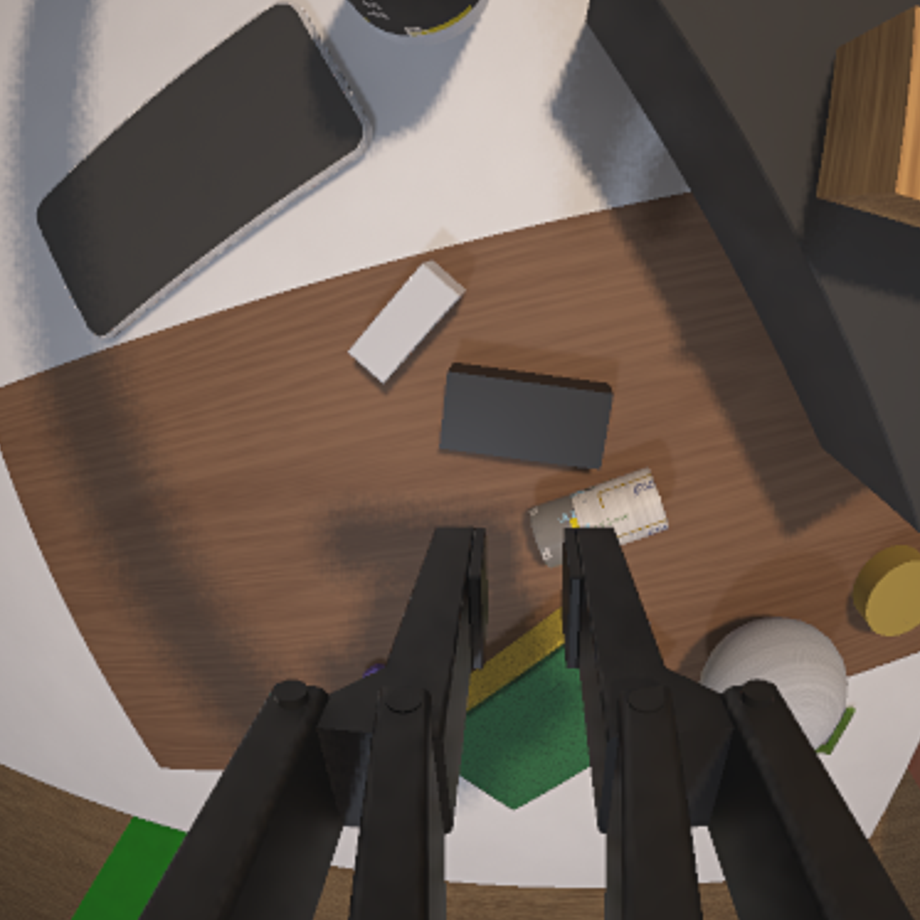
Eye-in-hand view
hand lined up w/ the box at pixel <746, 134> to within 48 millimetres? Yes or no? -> No
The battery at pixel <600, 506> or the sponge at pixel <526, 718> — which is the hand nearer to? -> The battery
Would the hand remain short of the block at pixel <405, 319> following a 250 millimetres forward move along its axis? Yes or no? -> No
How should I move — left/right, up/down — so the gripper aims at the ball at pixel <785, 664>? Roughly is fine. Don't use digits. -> Right: one hundred three millimetres and down: ninety-four millimetres
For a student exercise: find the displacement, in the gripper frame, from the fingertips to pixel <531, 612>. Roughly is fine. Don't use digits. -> Right: three millimetres, down: ninety-eight millimetres and forward: one hundred thirty millimetres
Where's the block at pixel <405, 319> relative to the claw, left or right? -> Left
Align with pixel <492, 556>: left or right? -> Left
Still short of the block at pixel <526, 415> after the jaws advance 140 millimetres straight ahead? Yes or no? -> No
